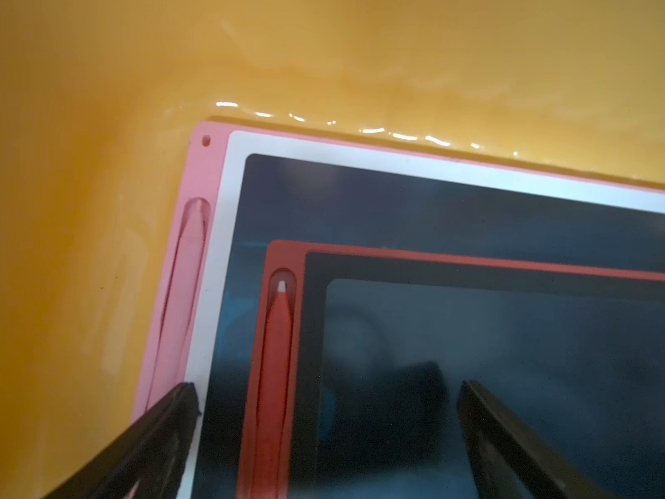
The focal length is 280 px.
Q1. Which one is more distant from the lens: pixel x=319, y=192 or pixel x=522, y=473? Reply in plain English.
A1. The more distant is pixel x=319, y=192.

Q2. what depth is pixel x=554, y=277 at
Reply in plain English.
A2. Estimated at 12.3cm.

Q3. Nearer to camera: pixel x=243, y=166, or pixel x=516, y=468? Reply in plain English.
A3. Should be pixel x=516, y=468.

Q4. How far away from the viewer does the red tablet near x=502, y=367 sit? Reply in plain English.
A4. Approximately 11.6cm.

